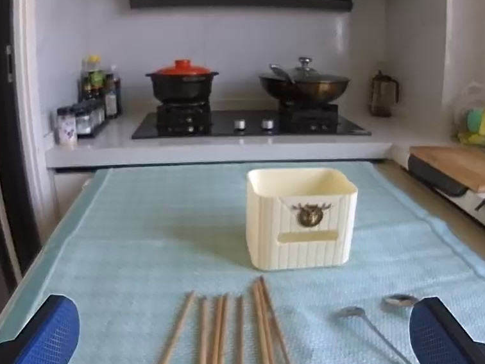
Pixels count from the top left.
<question>The red-lidded pot @ (182, 81) stays put; to reach it, must the wooden board @ (467, 165) move farther from the camera or closer to it?
[A] closer
[B] farther</question>
<answer>B</answer>
<question>The red-lidded pot @ (182, 81) stays where it is. Does the wooden board @ (467, 165) need to be moved left or right to reach it?
[A] right
[B] left</question>
<answer>B</answer>
<question>Toward which side of the frame must the red-lidded pot @ (182, 81) be moved to get to the cream utensil holder @ (300, 212)? Pick left or right.
[A] right
[B] left</question>
<answer>A</answer>
<question>Is the red-lidded pot @ (182, 81) narrower than a width of 4 inches?
[A] No
[B] Yes</question>
<answer>A</answer>
<question>i need to know: does the red-lidded pot @ (182, 81) go farther from the camera or closer to the camera when it's moved to the cream utensil holder @ (300, 212)?
[A] closer
[B] farther</question>
<answer>A</answer>
